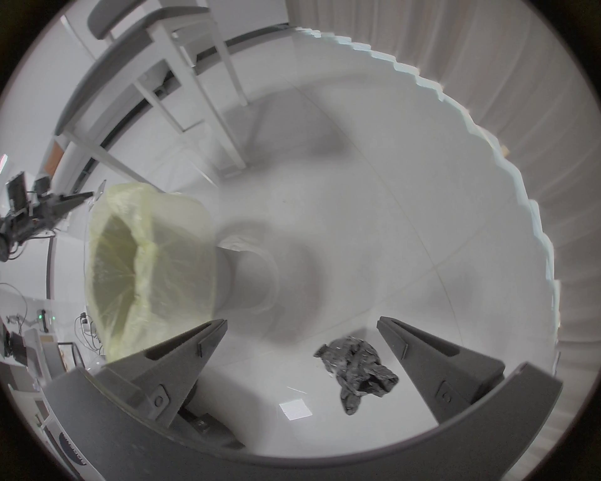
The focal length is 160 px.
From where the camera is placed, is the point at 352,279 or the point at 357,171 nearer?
the point at 352,279

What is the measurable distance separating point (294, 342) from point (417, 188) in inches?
19.49

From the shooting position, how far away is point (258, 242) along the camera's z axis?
1.273 feet

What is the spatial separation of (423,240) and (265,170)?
0.456 metres

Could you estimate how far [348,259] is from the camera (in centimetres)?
35.2

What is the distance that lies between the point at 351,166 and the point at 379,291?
32.5 cm

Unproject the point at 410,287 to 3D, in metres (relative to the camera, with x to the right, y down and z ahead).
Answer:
(0.251, 0.106, 0.316)

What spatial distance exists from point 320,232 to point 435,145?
1.673 feet

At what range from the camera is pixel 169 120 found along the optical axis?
0.484 meters

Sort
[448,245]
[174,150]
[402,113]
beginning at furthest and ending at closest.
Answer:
[174,150] > [402,113] > [448,245]

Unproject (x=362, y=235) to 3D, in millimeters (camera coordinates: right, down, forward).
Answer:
(144, -11, 359)

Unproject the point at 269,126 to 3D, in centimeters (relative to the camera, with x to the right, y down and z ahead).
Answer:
(-10.6, -39.4, 48.7)

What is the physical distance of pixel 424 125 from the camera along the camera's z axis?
423mm

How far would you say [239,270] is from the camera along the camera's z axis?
377mm

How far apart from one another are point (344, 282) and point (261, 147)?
457 millimetres

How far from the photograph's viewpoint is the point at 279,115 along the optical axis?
0.498m

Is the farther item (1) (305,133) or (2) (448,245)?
(1) (305,133)

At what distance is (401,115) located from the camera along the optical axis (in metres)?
0.443

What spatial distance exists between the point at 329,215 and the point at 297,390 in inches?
16.60

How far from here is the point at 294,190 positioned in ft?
1.344

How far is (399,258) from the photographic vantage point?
1.102 feet

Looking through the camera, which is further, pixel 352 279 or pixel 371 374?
pixel 352 279

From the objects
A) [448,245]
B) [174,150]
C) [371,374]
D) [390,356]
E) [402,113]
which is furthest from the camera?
[174,150]
